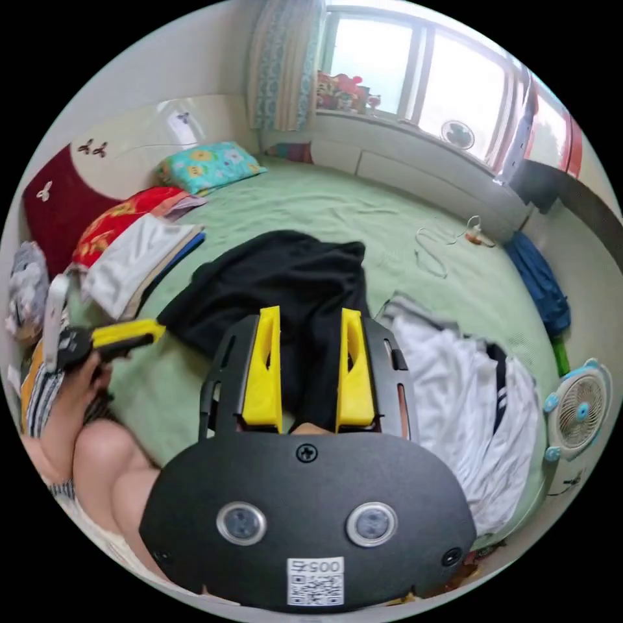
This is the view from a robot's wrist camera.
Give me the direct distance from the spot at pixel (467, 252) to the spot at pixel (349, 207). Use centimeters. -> 55 centimeters
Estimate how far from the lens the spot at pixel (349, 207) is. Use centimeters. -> 64 centimeters
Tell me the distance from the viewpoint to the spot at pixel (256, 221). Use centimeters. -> 50 centimeters
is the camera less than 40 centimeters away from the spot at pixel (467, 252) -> No
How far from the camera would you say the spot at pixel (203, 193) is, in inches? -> 24 inches
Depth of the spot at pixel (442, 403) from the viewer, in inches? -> 8 inches
